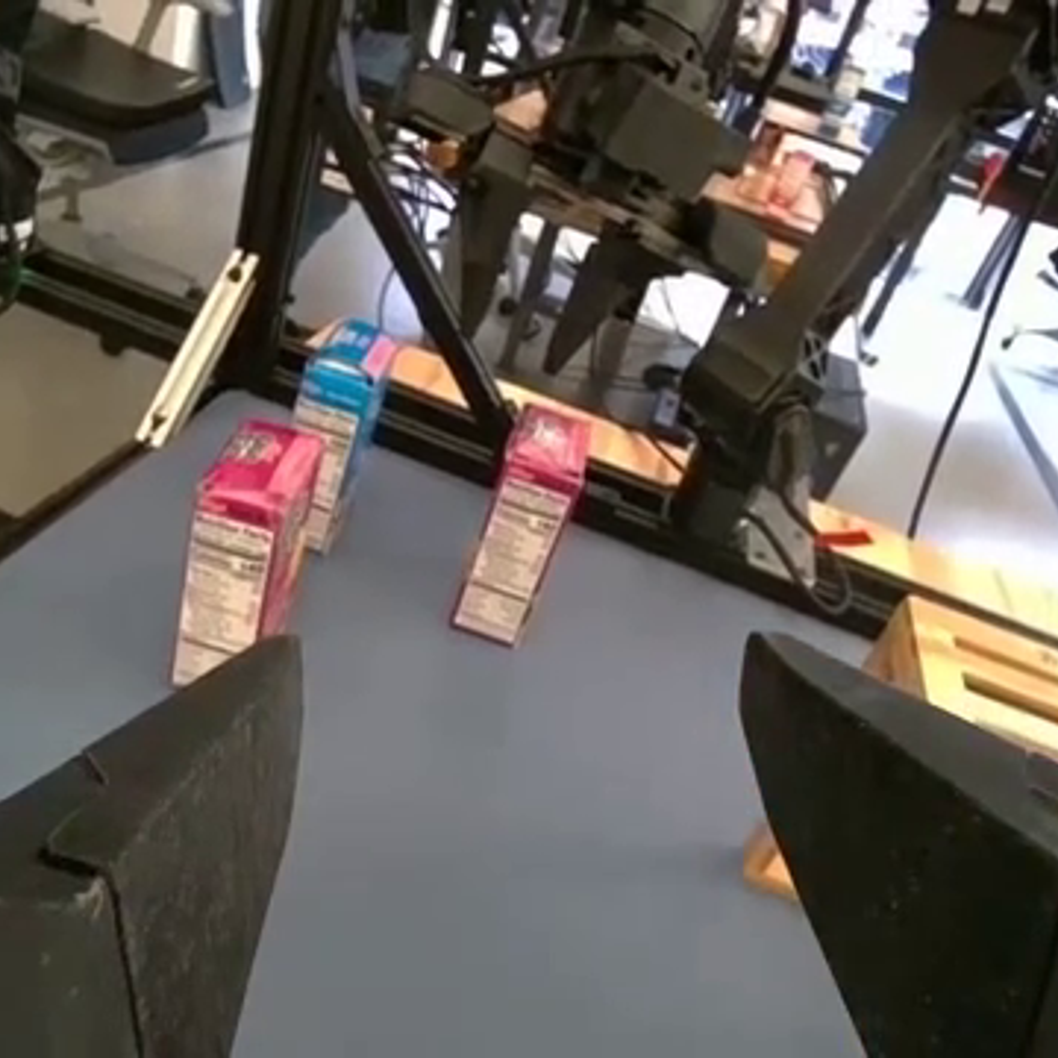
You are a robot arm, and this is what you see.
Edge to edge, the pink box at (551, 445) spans 0.039 metres.
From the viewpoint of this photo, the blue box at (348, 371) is 0.523 metres away.
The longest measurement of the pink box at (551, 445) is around 0.133 metres.
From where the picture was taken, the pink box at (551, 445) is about 0.521 metres away.
